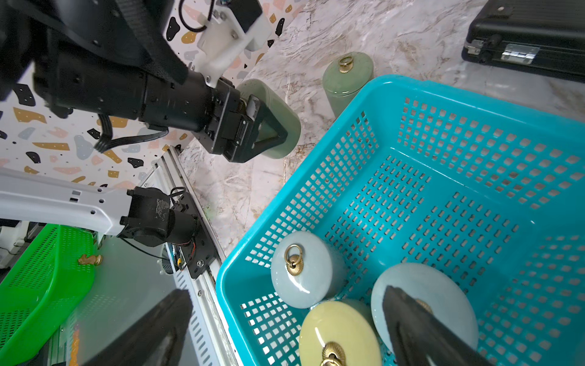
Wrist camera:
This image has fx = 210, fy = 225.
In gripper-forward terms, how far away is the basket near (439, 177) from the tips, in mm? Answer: 200 mm
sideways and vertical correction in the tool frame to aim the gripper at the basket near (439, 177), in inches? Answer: 8.3 in right and 1.4 in down
